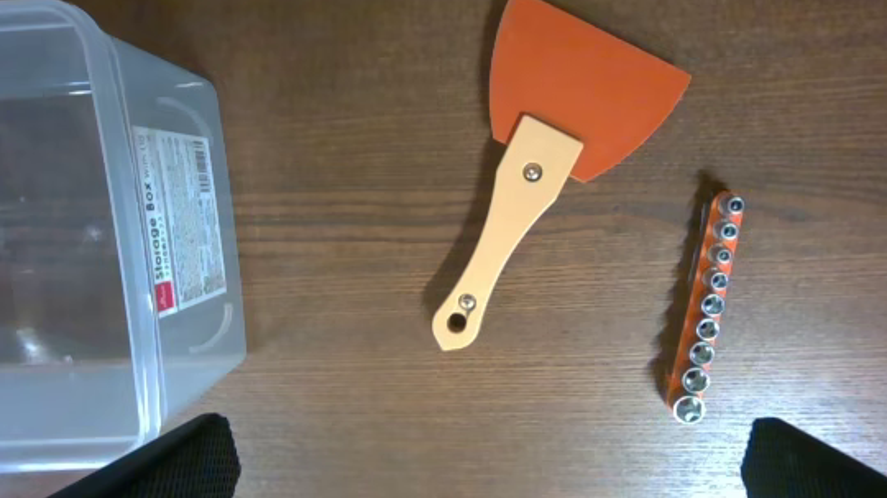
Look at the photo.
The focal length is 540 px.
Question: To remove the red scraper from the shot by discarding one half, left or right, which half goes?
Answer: Right

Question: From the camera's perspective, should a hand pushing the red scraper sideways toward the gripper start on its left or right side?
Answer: Right

